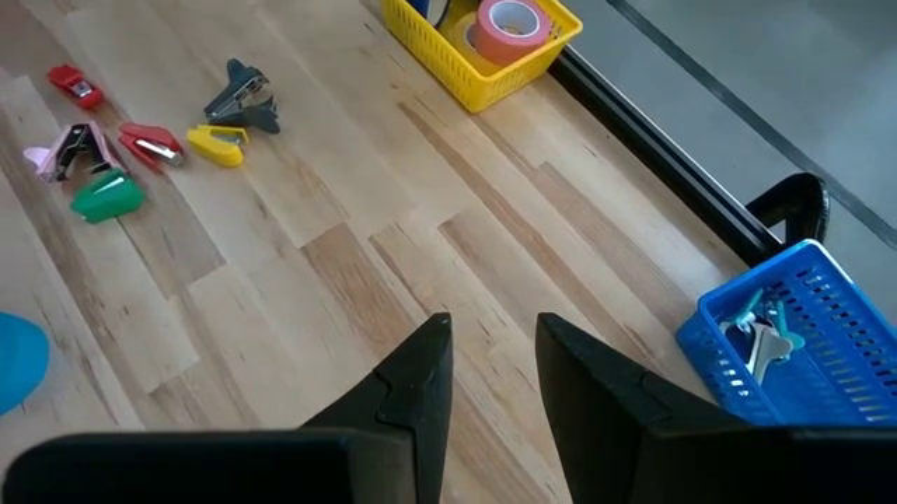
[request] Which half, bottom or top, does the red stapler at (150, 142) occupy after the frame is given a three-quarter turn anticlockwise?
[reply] Top
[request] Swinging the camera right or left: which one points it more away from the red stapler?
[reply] Right
